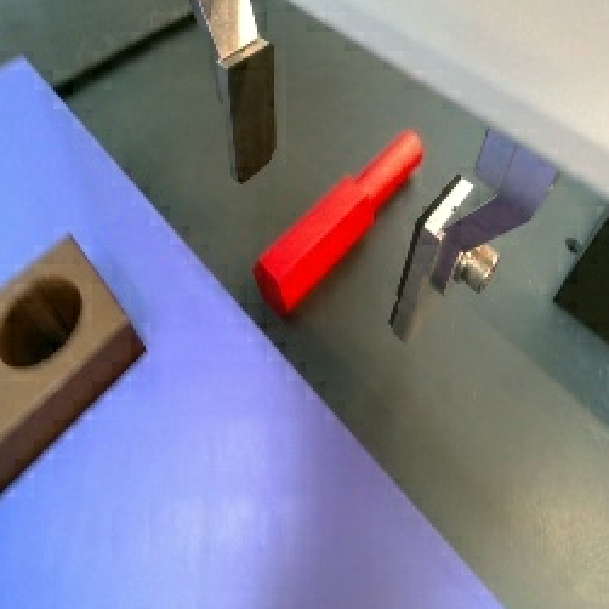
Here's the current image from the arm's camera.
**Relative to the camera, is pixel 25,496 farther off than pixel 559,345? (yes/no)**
no

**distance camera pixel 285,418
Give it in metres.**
0.088

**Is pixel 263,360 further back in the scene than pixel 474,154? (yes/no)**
no

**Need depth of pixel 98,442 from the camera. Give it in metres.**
0.085

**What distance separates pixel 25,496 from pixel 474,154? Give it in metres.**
0.226

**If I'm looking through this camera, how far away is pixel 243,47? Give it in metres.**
0.145

